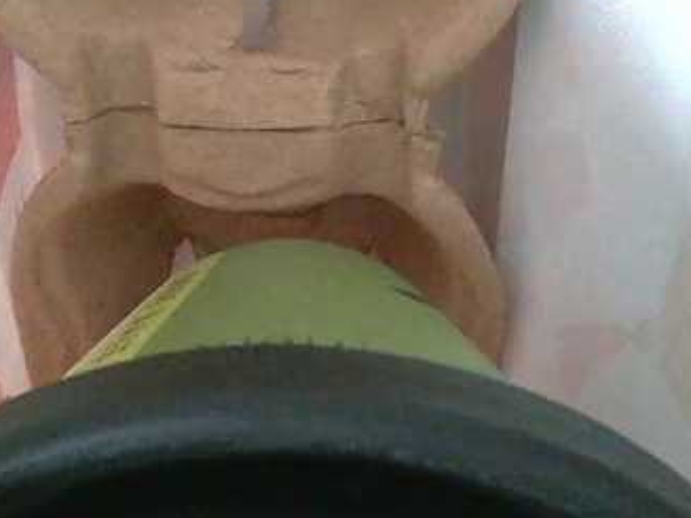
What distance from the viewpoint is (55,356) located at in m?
0.180

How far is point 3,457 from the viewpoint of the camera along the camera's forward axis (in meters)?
0.055

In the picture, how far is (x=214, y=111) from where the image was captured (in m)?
0.172

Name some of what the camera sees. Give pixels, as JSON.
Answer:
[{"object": "dark green cup", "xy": [282, 301]}, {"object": "brown pulp carrier", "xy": [237, 58]}]

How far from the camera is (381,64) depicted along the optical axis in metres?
0.176

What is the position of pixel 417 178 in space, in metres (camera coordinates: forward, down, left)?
(0.179, -0.016, -0.015)

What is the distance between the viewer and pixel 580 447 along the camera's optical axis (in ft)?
0.199

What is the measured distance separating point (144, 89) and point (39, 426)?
127 millimetres

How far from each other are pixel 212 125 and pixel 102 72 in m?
0.025

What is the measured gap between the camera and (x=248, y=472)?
6.1 cm

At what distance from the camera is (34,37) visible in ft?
0.553

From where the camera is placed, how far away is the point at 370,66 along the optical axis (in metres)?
0.175

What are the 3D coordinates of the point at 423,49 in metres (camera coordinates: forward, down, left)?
(0.176, -0.042, -0.015)

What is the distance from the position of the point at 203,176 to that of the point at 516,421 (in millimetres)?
123
